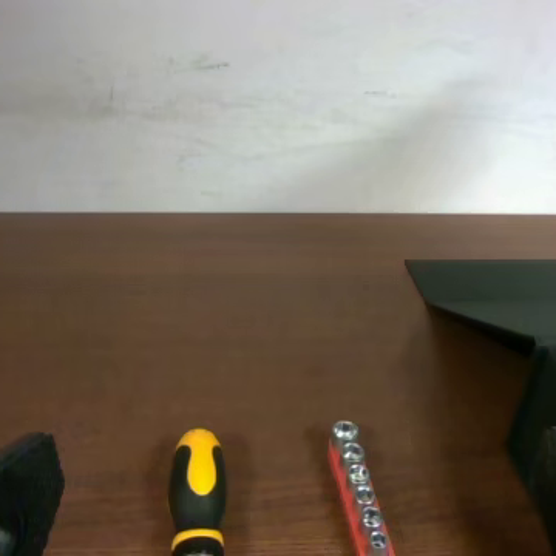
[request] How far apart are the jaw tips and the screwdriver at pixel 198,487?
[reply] 176 mm.
